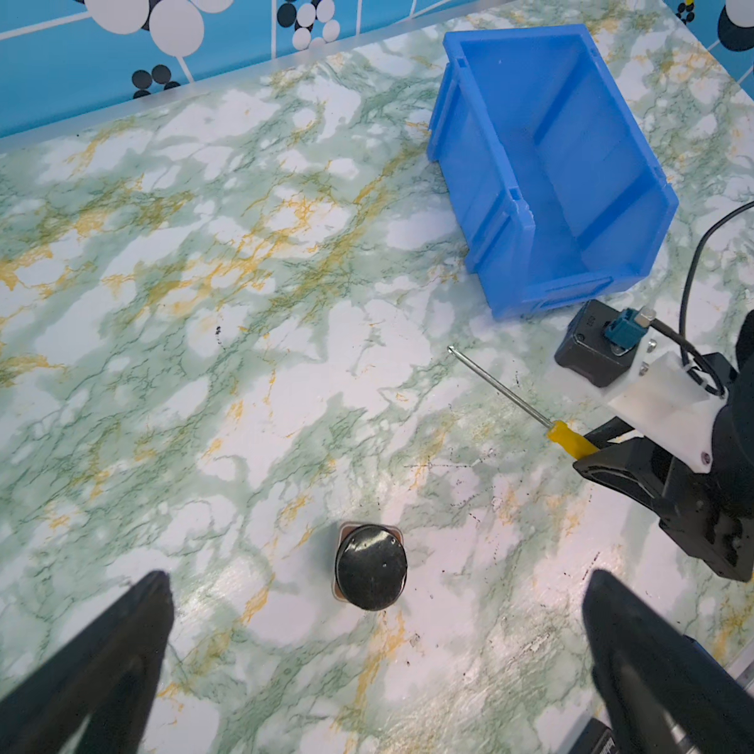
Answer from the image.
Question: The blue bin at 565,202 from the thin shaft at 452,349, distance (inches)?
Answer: Roughly 8.7 inches.

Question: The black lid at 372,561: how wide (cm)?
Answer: Close to 4.3 centimetres.

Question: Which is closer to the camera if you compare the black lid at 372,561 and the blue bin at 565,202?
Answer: Going with the black lid.

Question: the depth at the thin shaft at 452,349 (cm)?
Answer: Close to 41.7 centimetres.

